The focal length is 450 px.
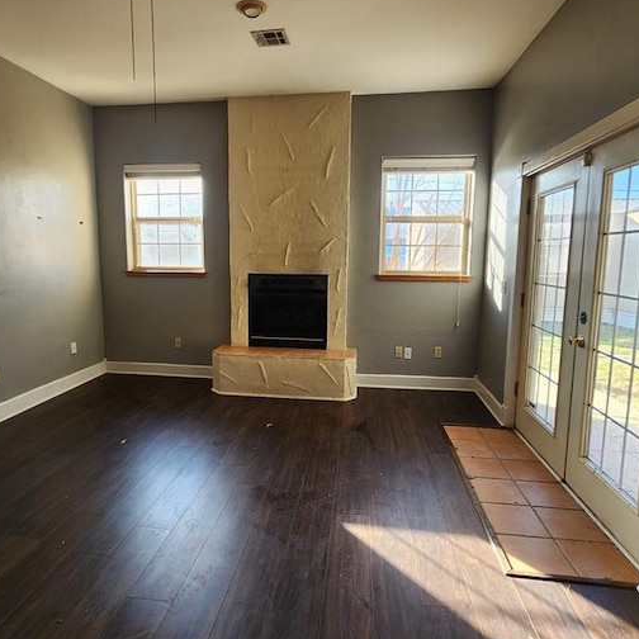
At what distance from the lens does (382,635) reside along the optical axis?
1599 mm

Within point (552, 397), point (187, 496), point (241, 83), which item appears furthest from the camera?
point (241, 83)

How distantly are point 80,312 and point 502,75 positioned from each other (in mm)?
4515

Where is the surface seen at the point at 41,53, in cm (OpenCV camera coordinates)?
(-212, -202, 332)

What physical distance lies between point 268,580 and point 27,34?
374 cm

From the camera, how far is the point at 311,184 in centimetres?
443

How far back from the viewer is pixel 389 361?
4688 millimetres

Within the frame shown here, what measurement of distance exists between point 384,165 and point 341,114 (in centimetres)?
63

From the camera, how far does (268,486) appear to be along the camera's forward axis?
2.62m

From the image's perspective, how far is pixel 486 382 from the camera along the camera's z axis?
14.0 ft

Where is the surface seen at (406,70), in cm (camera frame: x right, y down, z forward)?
(71, -207, 383)

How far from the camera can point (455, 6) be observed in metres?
2.84

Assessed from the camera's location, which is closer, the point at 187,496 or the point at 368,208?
the point at 187,496

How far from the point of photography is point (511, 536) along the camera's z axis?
2242mm

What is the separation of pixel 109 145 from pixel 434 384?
13.9ft

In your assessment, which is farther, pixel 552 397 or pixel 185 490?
pixel 552 397

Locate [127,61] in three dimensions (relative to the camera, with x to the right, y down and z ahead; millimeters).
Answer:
(-1518, -2031, 3481)

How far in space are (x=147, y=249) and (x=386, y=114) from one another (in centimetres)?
283

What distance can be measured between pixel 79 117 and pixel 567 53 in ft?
13.9

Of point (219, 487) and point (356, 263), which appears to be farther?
point (356, 263)

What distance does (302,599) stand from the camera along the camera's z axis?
1751 mm

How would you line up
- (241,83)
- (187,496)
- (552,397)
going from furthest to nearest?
(241,83) → (552,397) → (187,496)

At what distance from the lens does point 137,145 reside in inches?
184
